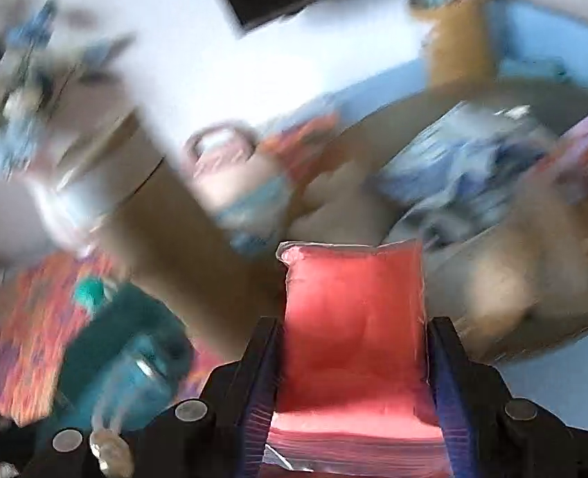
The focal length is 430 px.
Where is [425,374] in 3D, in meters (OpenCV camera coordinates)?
(0.033, 0.035, 0.102)

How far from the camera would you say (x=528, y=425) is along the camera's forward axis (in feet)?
0.22

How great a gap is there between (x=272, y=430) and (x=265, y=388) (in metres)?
0.02

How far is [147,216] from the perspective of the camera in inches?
9.08

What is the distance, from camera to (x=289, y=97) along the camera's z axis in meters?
0.63

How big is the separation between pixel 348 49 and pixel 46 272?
0.60 m

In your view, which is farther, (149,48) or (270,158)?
(149,48)

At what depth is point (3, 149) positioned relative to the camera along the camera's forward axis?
0.48 m

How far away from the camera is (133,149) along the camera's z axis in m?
0.21

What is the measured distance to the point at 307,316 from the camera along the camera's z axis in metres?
0.11

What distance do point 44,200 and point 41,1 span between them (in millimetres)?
293

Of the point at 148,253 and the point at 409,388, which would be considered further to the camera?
the point at 148,253

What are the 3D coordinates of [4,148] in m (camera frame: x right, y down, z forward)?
(-0.400, -0.114, 0.477)

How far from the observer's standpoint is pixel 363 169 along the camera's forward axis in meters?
0.35

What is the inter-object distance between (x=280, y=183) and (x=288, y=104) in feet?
0.94

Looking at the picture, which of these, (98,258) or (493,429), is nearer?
(493,429)

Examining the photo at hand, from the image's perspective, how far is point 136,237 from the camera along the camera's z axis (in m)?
0.23

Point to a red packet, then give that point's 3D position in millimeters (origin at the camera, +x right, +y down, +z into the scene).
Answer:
(353, 337), at (15, 26, 108)
